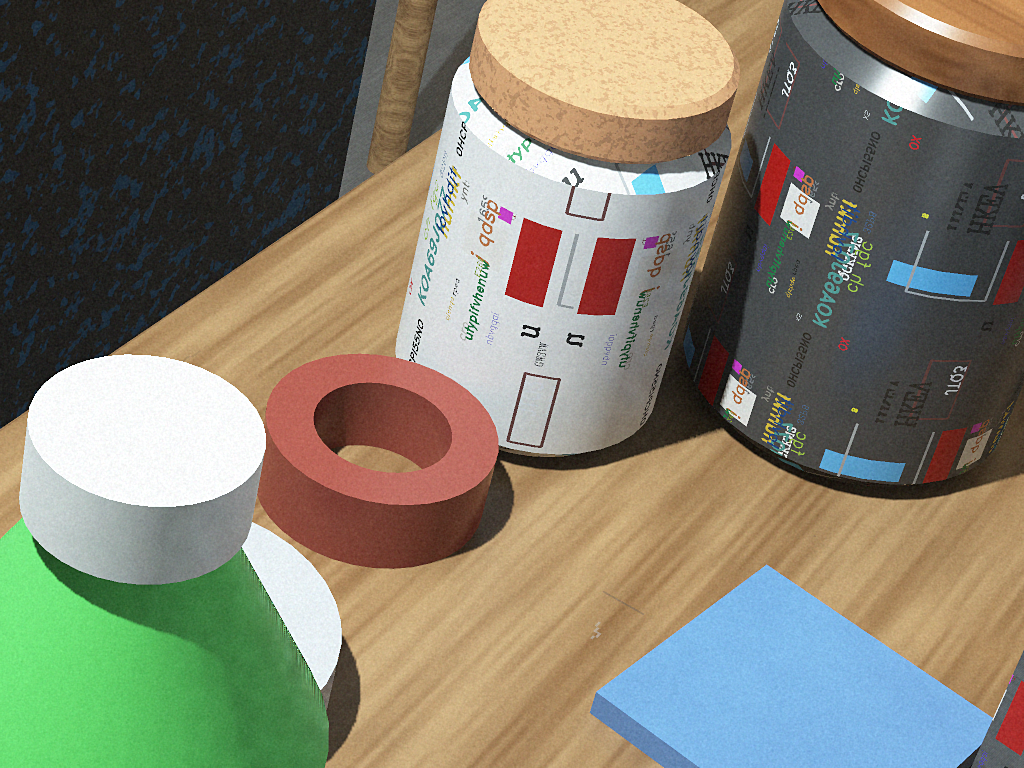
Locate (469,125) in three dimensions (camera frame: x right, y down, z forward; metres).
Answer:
(-0.009, -0.058, 0.559)

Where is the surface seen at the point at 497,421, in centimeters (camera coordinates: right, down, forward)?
(-0.3, 0.9, 58.9)

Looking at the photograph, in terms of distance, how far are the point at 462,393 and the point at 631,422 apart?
1.76 inches

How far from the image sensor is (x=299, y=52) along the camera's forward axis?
921mm

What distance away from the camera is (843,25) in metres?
0.56

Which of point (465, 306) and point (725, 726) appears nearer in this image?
point (725, 726)

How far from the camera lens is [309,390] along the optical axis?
57.4cm

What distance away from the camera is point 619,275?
56.5cm

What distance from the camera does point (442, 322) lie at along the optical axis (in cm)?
58.5

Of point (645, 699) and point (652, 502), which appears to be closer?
point (645, 699)

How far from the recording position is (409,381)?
1.917 ft

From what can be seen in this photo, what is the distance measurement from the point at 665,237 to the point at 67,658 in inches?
10.65

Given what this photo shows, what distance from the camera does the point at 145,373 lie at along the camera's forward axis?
0.33m

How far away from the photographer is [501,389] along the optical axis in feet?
1.92

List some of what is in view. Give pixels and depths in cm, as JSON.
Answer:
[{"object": "tile", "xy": [786, 692], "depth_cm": 54.5}]

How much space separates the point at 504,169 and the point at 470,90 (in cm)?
2.4

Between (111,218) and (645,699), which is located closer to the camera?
(645,699)

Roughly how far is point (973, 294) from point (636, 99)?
0.10m
